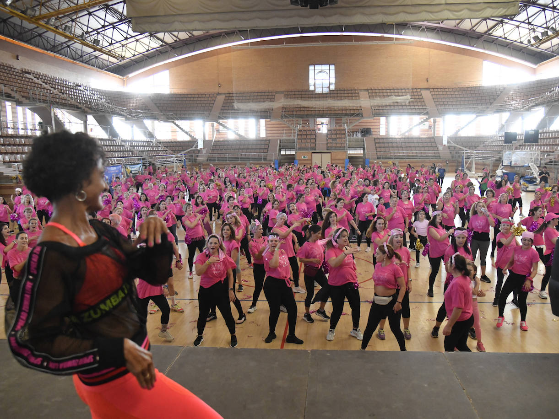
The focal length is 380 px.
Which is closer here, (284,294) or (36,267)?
(36,267)

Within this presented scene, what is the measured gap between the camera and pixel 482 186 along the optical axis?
50.1ft

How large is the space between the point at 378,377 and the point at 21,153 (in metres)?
20.7

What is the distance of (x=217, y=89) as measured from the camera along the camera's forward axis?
126ft

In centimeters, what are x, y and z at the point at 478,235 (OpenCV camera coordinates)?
(413, 55, 787)

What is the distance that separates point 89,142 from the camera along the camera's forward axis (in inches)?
59.2

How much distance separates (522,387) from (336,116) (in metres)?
33.6

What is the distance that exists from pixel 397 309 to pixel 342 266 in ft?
3.28

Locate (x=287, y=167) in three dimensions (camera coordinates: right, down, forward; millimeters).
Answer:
(530, -2696, 24216)

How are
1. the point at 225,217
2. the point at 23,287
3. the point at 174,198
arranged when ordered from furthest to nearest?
the point at 174,198 > the point at 225,217 > the point at 23,287

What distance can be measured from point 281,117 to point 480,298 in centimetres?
2950

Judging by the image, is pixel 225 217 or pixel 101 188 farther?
pixel 225 217

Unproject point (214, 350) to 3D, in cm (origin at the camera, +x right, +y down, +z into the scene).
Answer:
(-58, 127, 343)

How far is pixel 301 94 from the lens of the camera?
37.1 m

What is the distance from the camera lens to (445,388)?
2.81 m

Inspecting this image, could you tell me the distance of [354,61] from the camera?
1447 inches

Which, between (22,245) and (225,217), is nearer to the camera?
(22,245)

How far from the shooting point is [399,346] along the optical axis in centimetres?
531

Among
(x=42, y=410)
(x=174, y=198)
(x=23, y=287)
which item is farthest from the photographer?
(x=174, y=198)

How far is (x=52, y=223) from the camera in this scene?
1410mm

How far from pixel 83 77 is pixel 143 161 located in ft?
39.5

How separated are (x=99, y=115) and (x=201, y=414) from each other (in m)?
32.9

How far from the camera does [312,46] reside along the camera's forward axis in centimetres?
3705
